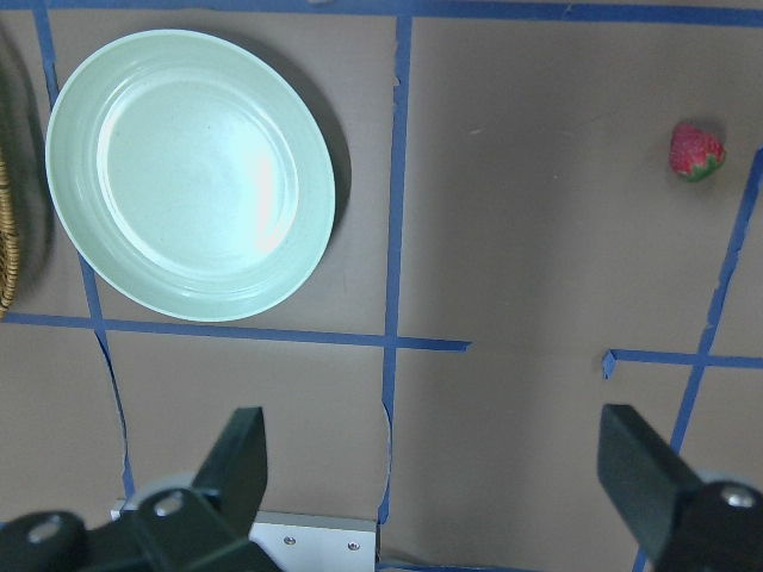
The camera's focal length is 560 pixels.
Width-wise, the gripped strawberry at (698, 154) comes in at 3.0 cm.
